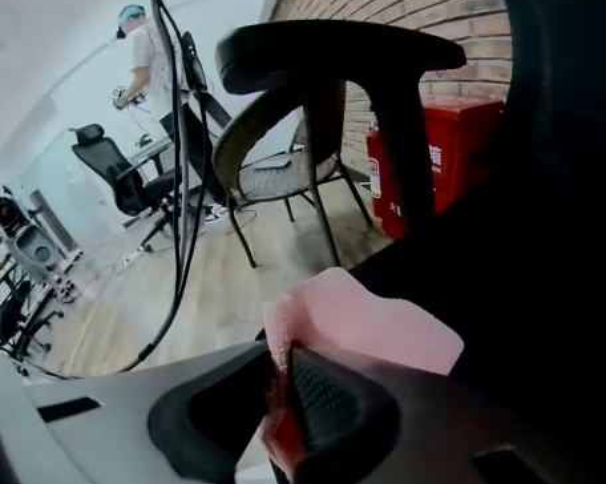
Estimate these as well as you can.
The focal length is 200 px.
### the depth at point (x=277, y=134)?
2.478 m

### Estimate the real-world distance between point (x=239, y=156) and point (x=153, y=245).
1.690 m

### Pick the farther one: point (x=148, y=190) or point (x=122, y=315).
Point (x=148, y=190)

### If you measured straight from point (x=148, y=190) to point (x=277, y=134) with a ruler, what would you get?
1.792 m

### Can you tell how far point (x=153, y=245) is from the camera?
1.615 m

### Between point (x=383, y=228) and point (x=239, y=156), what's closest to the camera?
Point (x=239, y=156)

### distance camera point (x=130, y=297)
1.064 m

